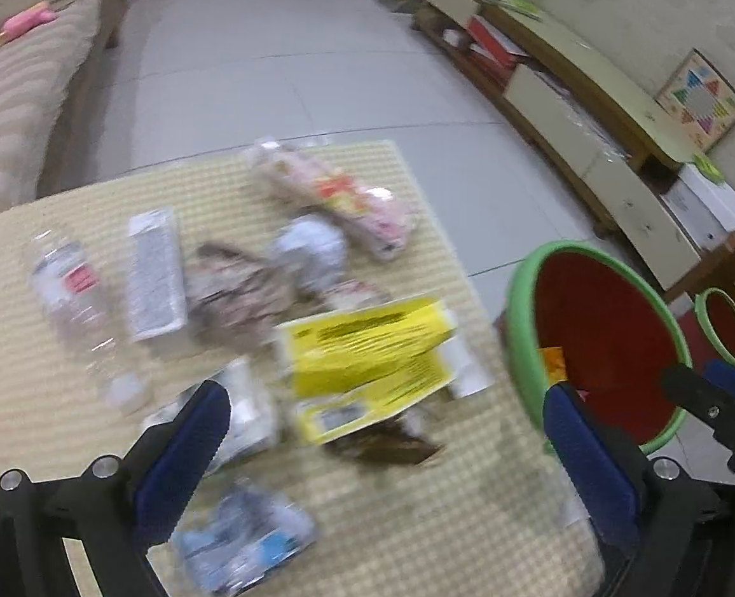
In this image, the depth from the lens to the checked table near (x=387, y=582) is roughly 9 inches.
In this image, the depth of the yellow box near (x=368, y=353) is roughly 10 inches.
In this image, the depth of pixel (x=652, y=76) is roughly 39 inches.
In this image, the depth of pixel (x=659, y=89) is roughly 39 inches.
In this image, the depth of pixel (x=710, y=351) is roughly 27 inches.
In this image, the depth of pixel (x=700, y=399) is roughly 5 inches.
